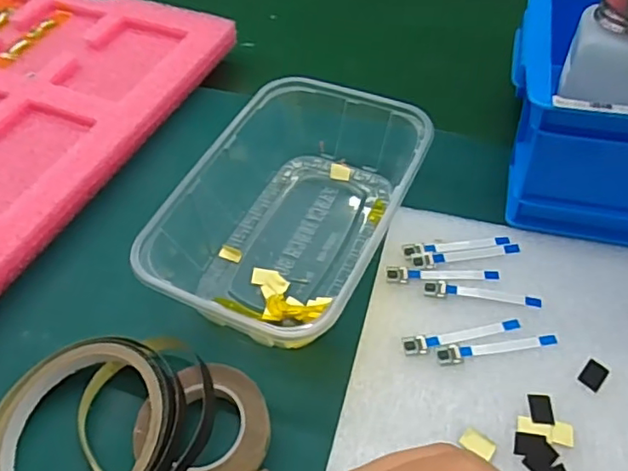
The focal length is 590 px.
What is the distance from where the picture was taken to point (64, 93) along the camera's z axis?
0.43 m

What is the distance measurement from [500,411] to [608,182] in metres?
0.13

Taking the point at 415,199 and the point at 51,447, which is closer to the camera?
the point at 51,447

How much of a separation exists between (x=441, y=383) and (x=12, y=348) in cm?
23.1

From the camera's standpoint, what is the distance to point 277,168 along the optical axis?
0.39 m

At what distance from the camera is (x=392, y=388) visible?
0.28m

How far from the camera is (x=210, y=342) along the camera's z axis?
0.32 m

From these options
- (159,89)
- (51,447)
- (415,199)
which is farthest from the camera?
(159,89)

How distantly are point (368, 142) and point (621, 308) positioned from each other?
0.17 metres

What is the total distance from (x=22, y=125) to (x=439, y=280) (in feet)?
1.05

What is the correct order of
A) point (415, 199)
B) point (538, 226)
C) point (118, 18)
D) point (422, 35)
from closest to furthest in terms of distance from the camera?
1. point (538, 226)
2. point (415, 199)
3. point (118, 18)
4. point (422, 35)

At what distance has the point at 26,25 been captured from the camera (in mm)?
512

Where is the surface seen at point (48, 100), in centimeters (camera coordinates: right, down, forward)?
(-19.6, -10.0, 43.3)

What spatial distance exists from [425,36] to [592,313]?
34.0 centimetres

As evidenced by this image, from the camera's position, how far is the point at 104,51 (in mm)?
488

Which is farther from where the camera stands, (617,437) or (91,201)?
(91,201)

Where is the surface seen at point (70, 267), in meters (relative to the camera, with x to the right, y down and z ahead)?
(-0.151, 0.020, 0.363)

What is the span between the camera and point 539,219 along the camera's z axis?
333 mm

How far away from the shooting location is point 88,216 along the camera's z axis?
0.39 m

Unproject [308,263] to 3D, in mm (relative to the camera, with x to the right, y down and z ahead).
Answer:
(-3, 17, 342)

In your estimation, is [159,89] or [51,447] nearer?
[51,447]

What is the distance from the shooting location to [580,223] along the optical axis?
0.33 m

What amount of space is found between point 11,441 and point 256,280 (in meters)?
0.14
